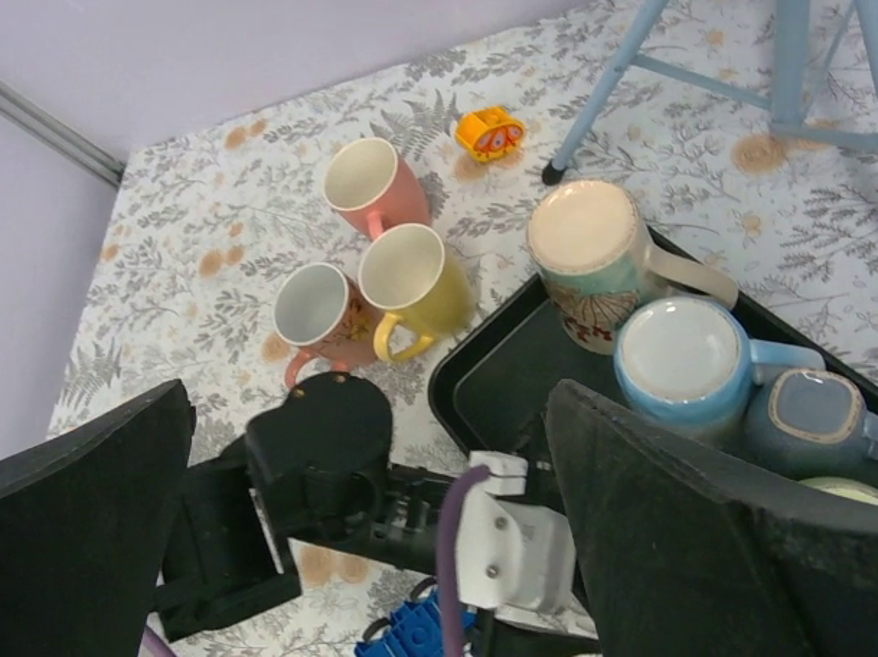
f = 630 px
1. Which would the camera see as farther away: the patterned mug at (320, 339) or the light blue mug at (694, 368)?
patterned mug
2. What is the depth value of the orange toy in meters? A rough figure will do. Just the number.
0.61
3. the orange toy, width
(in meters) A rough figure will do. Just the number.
0.06
